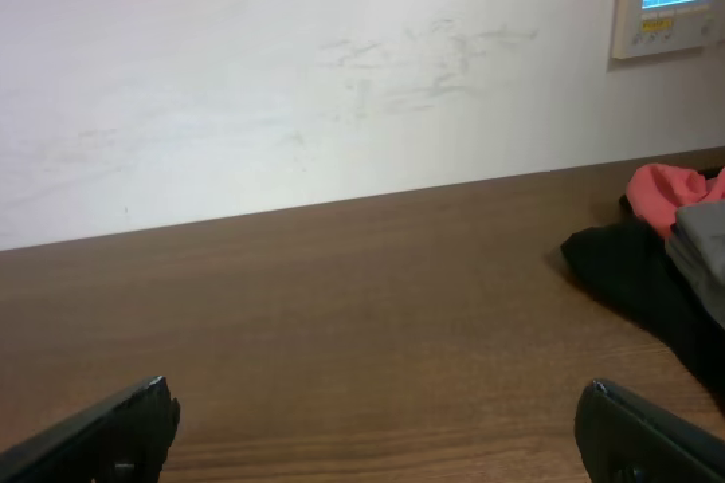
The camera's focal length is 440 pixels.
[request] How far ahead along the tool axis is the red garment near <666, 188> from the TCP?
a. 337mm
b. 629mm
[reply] a
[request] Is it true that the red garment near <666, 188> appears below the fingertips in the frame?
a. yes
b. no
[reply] b
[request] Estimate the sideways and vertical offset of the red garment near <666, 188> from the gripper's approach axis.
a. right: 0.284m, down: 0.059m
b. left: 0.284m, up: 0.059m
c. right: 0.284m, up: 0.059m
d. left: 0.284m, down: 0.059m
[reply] a
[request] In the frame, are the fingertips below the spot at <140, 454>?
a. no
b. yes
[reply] a
